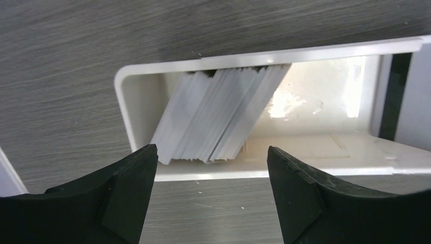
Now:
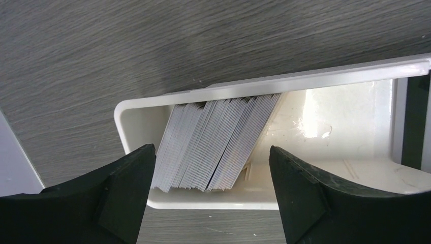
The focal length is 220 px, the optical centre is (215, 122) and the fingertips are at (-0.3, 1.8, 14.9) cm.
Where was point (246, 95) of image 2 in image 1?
[258, 64]
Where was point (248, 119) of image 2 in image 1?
[258, 89]
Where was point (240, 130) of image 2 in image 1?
[249, 100]
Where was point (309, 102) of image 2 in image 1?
[304, 79]
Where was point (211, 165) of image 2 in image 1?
[216, 135]
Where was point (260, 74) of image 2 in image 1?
[261, 49]
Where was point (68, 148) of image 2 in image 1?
[43, 123]
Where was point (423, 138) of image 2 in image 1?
[399, 113]
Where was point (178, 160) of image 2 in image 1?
[182, 130]
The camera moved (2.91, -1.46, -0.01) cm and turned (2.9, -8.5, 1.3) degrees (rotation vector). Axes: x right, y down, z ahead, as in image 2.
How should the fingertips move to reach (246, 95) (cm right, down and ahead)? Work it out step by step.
Match in image 1: (258, 64)
Lens distortion: small
Corrected for the turn = (258, 64) rotated by (-2.9, 8.5, -1.3) degrees = (291, 72)
Disparity in x = 291 - 246 = 45 px
Pixels from centre = 291 - 215 = 76 px
Depth = (focal length * move right - pixels from centre * move ahead) / disparity = (220 * 2.91 - 76 * (-0.01)) / 45 = (640.2 - (-0.76)) / 45 = 640.96 / 45 = 14.2 cm
Right of the camera = (x - centre x) * depth / focal length = (246 - 215) * 14.2 / 220 = 2.0 cm
Down from the camera = (y - centre y) * depth / focal length = (95 - 122) * 14.2 / 220 = -1.7 cm
Offset = (right, down, depth) - fingertips = (2.0, -1.7, 14.2) - (-0.3, 1.8, 14.9) = (2.3, -3.5, -0.7) cm
Between the fingers? no
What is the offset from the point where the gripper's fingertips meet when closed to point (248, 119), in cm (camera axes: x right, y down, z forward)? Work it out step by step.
Match in image 1: (258, 89)
Lens distortion: small
Corrected for the turn = (258, 89) rotated by (-2.9, 8.5, -1.3) degrees = (292, 98)
Disparity in x = 292 - 248 = 44 px
Pixels from centre = 292 - 215 = 77 px
Depth = (focal length * move right - pixels from centre * move ahead) / disparity = (220 * 2.91 - 77 * (-0.01)) / 44 = (640.2 - (-0.77)) / 44 = 640.97 / 44 = 14.6 cm
Right of the camera = (x - centre x) * depth / focal length = (248 - 215) * 14.6 / 220 = 2.2 cm
Down from the camera = (y - centre y) * depth / focal length = (119 - 122) * 14.6 / 220 = -0.2 cm
Offset = (right, down, depth) - fingertips = (2.2, -0.2, 14.6) - (-0.3, 1.8, 14.9) = (2.5, -2.0, -0.3) cm
Between the fingers? maybe
